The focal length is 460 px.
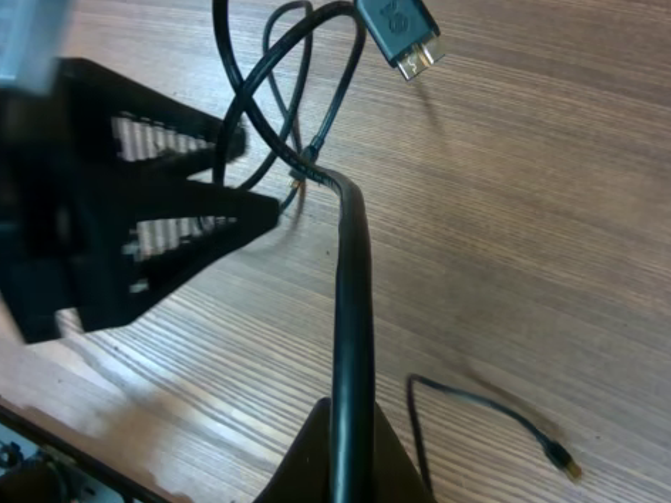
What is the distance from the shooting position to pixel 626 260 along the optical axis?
34.7 centimetres

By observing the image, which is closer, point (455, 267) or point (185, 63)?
point (455, 267)

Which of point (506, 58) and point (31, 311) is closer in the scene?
point (31, 311)

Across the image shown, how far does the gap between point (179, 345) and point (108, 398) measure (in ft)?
0.377

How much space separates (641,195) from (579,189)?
4.4cm

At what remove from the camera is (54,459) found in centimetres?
50.3

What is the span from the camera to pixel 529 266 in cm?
37.0

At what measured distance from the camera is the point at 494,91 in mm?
373

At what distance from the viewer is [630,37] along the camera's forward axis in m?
0.340

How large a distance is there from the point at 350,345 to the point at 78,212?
0.113 meters

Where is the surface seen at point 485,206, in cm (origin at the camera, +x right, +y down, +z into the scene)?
(12.5, -3.7, 37.9)

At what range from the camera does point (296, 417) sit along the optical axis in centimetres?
44.1

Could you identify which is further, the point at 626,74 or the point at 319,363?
the point at 319,363

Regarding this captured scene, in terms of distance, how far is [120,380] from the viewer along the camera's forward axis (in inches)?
19.89

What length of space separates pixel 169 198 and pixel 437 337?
290 mm

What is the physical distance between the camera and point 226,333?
461 millimetres

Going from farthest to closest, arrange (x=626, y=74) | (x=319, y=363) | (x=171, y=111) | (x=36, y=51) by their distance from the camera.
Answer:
(x=319, y=363) → (x=626, y=74) → (x=171, y=111) → (x=36, y=51)

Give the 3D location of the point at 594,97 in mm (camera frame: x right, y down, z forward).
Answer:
(202, -120, 349)

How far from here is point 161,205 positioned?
16.1 centimetres

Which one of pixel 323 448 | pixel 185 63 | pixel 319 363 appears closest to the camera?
pixel 323 448

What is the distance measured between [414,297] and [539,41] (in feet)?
0.758

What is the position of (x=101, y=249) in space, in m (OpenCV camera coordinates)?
(-0.077, -0.001, 0.153)

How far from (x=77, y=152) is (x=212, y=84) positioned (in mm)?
282
